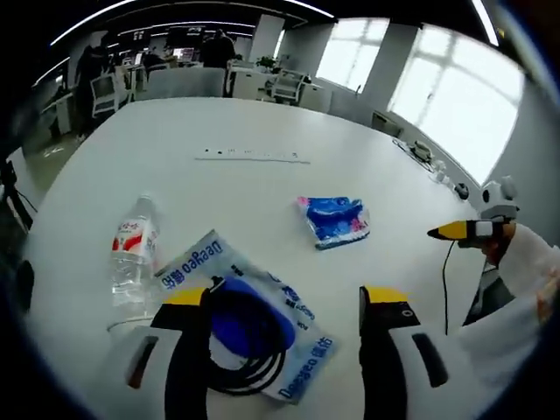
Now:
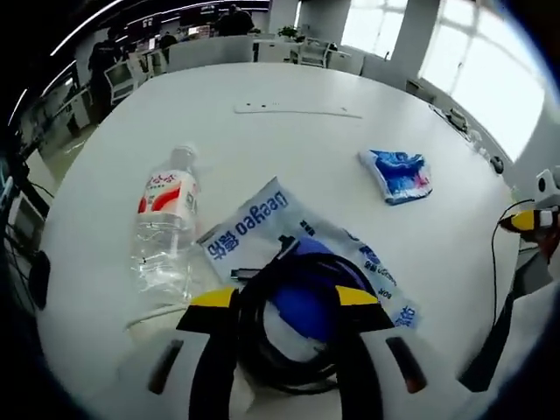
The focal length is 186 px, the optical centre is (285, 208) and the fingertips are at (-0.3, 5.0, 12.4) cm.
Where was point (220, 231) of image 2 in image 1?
[171, 269]
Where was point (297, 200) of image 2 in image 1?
[230, 248]
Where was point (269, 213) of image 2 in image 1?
[207, 257]
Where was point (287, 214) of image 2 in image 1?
[222, 259]
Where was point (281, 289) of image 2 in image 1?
[213, 314]
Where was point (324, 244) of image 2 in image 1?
[248, 284]
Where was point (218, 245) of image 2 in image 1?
[169, 279]
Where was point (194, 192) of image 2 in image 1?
[153, 237]
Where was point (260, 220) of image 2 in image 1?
[200, 263]
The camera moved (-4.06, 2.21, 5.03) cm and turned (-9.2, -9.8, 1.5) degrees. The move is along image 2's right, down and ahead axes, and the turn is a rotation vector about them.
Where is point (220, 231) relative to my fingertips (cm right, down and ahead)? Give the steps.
In image 1: (171, 269)
Lens distortion: too large to triangulate
Estimated depth ≈ 15.8 cm
Right of the camera ≈ -5.8 cm
Down from the camera ≈ 2.0 cm
Offset = (right, down, depth) - fingertips = (-5.8, 2.0, 15.8) - (-0.3, 5.0, 12.4) = (-5.5, -3.0, 3.4) cm
Between the fingers? no
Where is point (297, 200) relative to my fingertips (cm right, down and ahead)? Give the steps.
In image 1: (230, 248)
Lens distortion: too large to triangulate
Estimated depth ≈ 18.0 cm
Right of the camera = (x - centre x) · depth / focal length = (297 - 285) · 18.0 / 186 = 1.2 cm
Down from the camera = (y - centre y) · depth / focal length = (200 - 208) · 18.0 / 186 = -0.8 cm
Offset = (right, down, depth) - fingertips = (1.2, -0.8, 18.0) - (-0.3, 5.0, 12.4) = (1.5, -5.8, 5.6) cm
Between the fingers? no
